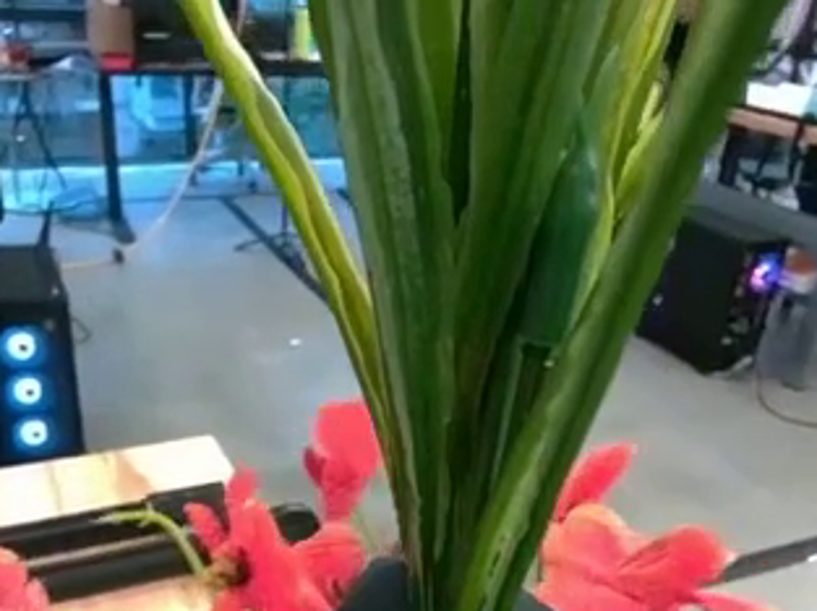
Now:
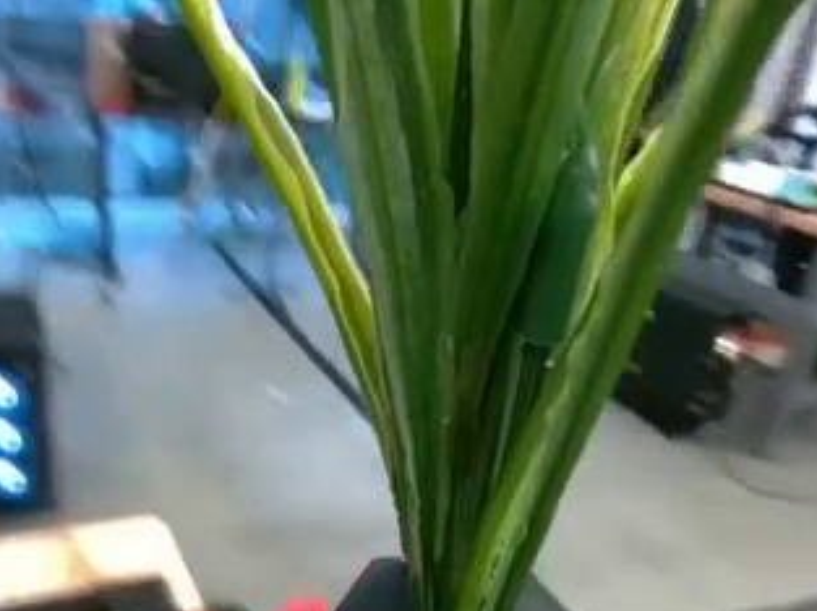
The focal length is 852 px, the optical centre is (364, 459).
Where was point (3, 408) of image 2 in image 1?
[23, 361]
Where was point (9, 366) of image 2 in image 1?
[26, 324]
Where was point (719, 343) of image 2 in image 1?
[747, 272]
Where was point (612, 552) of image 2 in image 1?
[646, 487]
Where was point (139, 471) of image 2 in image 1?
[164, 417]
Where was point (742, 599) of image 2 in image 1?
[782, 528]
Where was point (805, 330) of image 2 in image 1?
out of view
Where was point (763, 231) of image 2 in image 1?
[792, 153]
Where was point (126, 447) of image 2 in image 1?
[149, 402]
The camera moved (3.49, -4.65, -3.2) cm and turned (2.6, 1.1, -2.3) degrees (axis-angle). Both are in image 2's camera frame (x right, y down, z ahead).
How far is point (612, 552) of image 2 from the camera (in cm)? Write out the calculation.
Same point in image 1: (646, 487)
Lens distortion: small
With the camera's turn undone = (646, 487) rotated by (-2.6, -1.1, 2.3) degrees = (627, 536)
Parallax in y = 536 − 552 = -16 px
Pixels from centre = 536 − 459 = 77 px
Depth = (focal length × move down − pixels from centre × move ahead) ÷ parallax = (852 × (-4.65) − 77 × (-3.2)) ÷ (-16) = (-3961.8 − (-246.4)) ÷ (-16) = -3715.4 ÷ (-16) = 232.2 cm
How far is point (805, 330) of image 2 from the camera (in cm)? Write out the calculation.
Same point in image 1: out of view, so can't triangulate
Depth ≈ 277.0 cm
